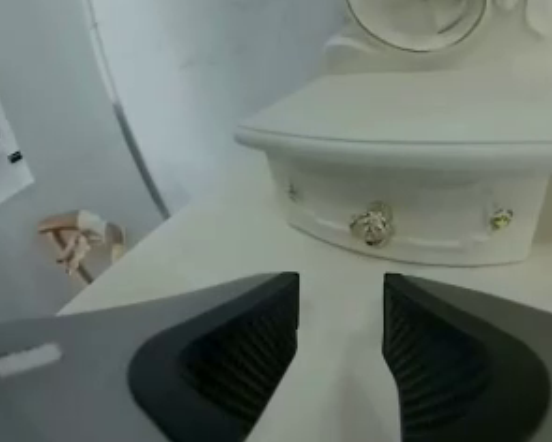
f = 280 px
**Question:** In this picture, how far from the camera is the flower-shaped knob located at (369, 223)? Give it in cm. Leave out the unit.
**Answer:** 17.3

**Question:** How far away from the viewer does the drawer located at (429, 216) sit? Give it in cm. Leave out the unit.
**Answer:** 15.0

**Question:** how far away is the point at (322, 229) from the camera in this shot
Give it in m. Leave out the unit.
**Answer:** 0.210

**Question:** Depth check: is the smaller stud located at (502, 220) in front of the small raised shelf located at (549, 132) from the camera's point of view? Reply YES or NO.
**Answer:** NO.

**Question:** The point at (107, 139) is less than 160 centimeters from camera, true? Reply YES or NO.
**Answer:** YES.

